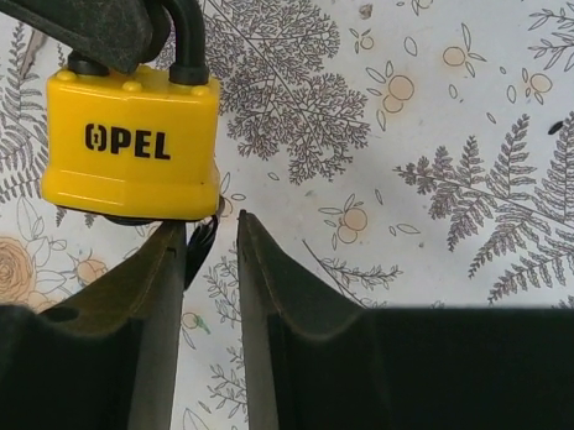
**Question:** If I wanted my jaws lined up with the padlock at <131, 137>, how far would I slide sideways (centimeters)? Use signs: + is right.
**Answer:** -1.9

